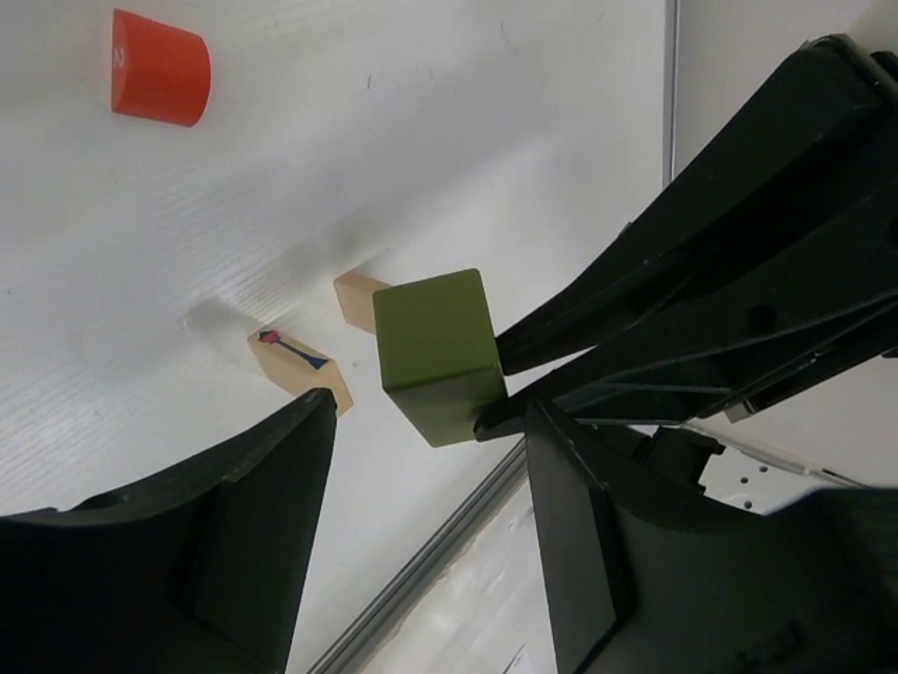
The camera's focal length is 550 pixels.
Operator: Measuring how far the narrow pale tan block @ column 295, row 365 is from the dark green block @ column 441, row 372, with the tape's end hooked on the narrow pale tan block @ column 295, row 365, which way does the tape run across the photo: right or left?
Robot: right
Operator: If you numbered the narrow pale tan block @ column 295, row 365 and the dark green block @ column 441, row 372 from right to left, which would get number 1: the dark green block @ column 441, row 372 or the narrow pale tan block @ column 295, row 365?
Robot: the dark green block
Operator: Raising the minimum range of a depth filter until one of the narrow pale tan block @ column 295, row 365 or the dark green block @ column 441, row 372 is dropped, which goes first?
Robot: the dark green block
